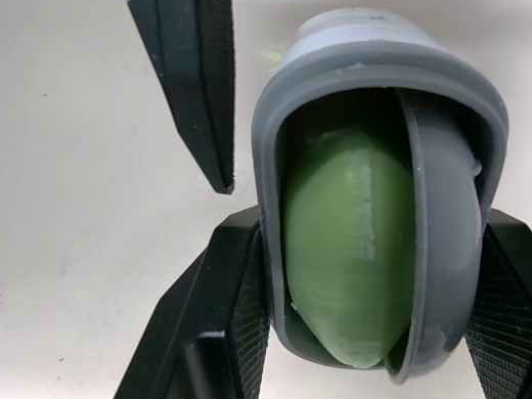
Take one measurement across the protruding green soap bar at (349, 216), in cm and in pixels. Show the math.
Physical size ≈ 4.1 cm
Edges: (349, 129), (349, 365)
Apparent size = 365 - 129 = 236 px
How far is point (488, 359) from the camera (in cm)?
6.9
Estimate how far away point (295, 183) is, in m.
0.067
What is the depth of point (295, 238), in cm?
6.5
